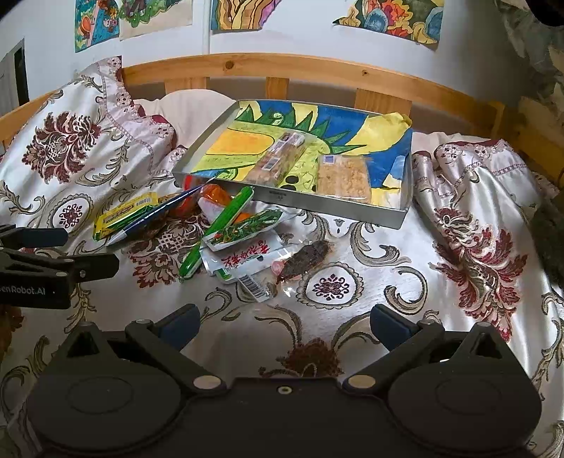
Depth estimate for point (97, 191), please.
Approx. 32.8 centimeters
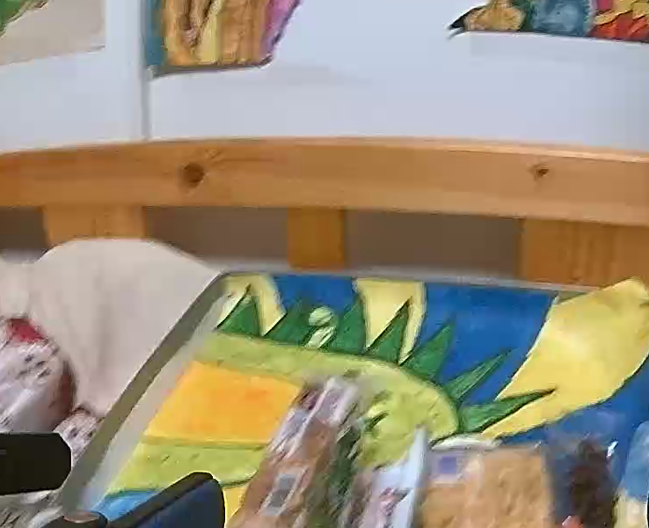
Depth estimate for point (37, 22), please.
Approx. 62.4 centimeters
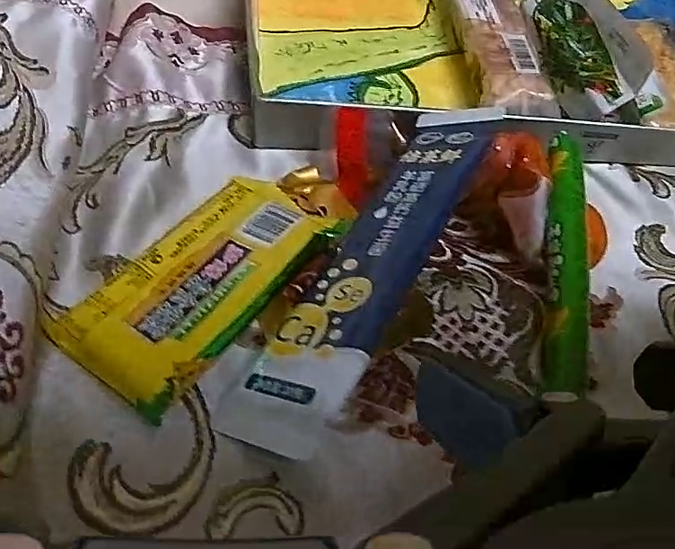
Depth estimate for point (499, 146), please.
Approx. 27.0 centimeters
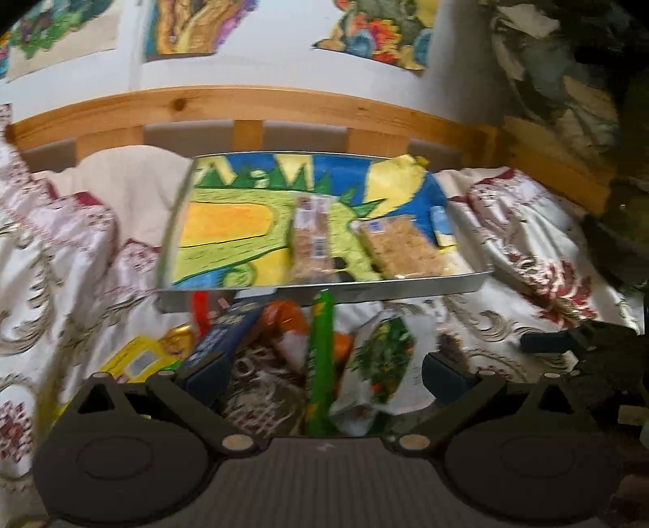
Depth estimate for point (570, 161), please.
Approx. 39.9 centimeters
